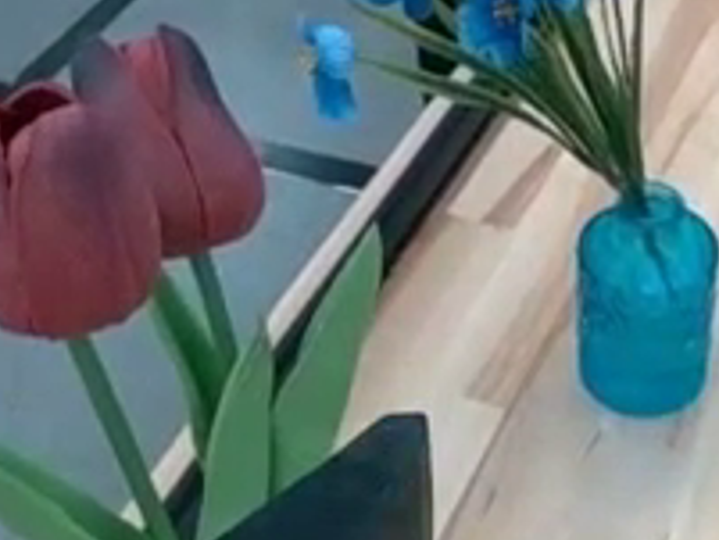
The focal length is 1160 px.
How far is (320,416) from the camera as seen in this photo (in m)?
0.249

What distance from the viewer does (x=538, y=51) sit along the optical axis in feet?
1.342

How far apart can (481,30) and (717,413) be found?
257 millimetres

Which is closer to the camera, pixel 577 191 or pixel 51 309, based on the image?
pixel 51 309

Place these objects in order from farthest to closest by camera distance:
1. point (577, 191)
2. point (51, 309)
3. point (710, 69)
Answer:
point (710, 69) > point (577, 191) > point (51, 309)

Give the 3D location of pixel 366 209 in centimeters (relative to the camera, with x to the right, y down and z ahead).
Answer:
(0.6, -3.4, 65.3)

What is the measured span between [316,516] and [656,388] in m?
0.466

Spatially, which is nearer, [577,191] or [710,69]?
[577,191]

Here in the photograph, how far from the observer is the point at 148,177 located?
0.210 m

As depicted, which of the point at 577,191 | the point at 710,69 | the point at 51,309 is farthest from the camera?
the point at 710,69

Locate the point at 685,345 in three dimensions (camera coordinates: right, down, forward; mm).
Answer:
(149, 34, 515)

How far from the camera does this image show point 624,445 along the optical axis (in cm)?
53.0

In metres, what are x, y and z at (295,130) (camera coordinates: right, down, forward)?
(-0.110, -0.258, 2.178)

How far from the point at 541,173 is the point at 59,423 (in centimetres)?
122.6

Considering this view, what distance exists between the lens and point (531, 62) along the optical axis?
41.2 cm

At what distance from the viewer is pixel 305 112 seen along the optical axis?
7.254ft

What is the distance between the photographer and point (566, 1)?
13.88 inches

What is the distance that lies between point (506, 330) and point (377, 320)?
0.223 ft

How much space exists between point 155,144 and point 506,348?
388 mm

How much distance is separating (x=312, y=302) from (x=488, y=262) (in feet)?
0.324

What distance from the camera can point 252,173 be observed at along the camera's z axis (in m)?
0.233

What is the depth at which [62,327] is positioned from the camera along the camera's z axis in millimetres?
206
